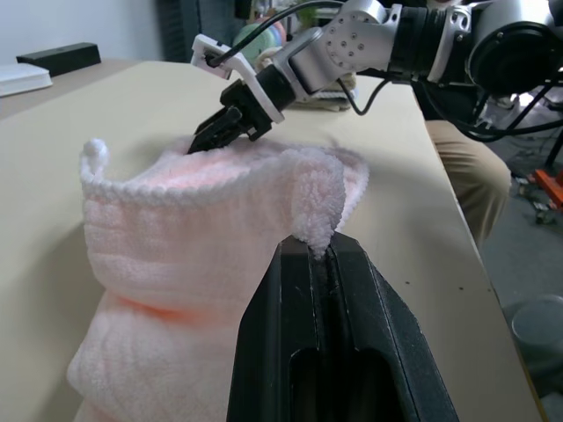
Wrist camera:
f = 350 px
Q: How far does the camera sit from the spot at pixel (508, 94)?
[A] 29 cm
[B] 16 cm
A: [A] 29 cm
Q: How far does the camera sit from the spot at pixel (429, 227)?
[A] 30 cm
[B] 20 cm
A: [A] 30 cm
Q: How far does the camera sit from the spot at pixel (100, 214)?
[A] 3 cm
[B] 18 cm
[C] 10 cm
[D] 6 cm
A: [B] 18 cm
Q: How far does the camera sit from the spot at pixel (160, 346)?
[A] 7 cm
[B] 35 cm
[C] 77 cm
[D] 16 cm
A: [D] 16 cm
